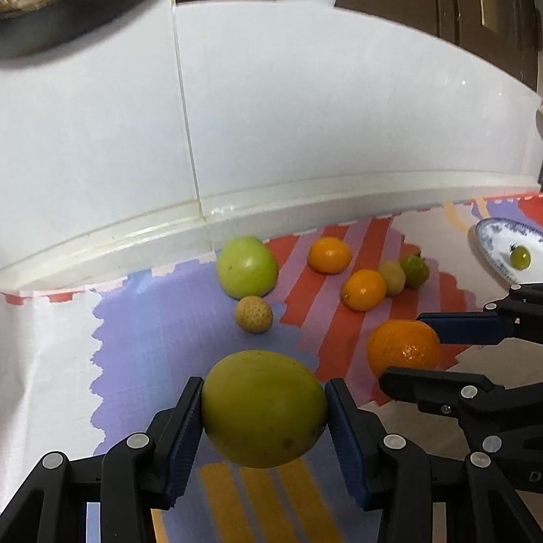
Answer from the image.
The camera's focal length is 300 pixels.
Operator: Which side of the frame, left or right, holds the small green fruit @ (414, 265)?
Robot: right
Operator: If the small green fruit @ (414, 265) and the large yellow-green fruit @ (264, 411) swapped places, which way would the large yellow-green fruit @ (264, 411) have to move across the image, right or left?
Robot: right
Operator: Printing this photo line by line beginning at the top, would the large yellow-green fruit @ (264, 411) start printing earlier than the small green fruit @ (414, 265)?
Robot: no
